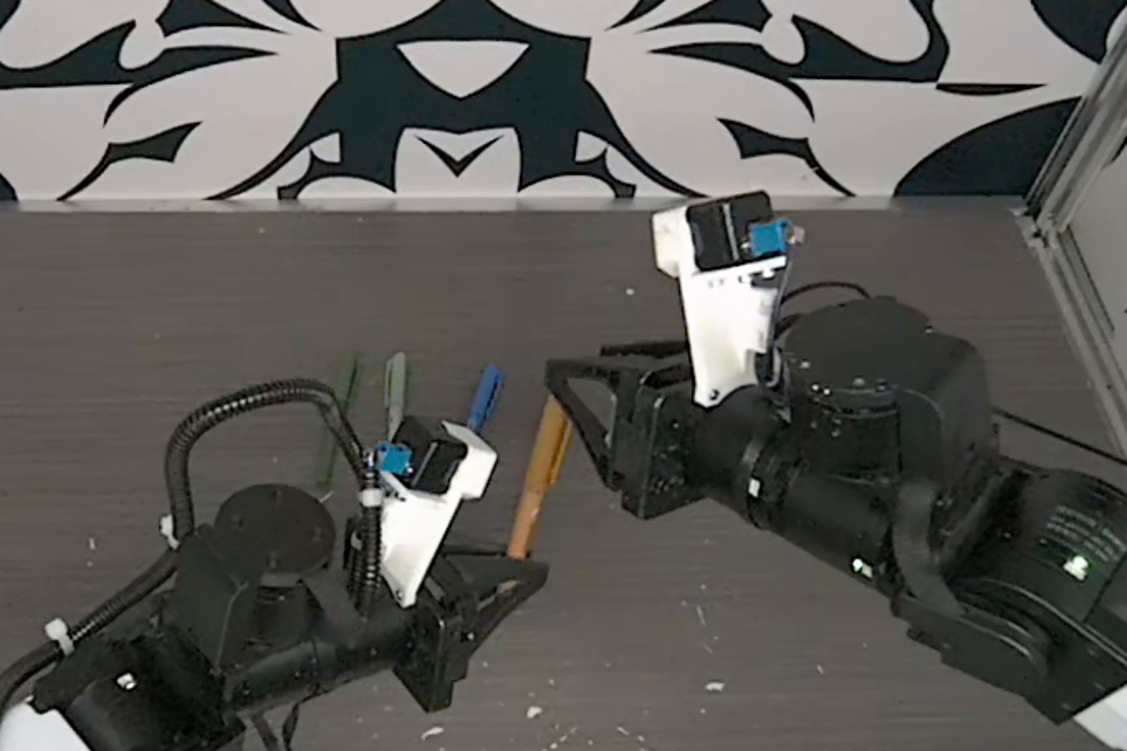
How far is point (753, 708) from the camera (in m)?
0.918
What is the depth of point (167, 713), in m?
0.569
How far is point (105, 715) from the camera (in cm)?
56.6
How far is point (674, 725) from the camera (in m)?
0.906
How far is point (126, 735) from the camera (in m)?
0.564
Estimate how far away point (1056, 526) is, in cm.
46.9
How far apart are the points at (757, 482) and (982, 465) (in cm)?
9.2
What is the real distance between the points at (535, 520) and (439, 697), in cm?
11.3
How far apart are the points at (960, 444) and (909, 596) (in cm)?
6.3
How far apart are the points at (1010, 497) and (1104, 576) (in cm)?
5.3
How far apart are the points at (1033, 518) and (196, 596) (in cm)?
34.7
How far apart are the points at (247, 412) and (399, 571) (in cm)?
17.7
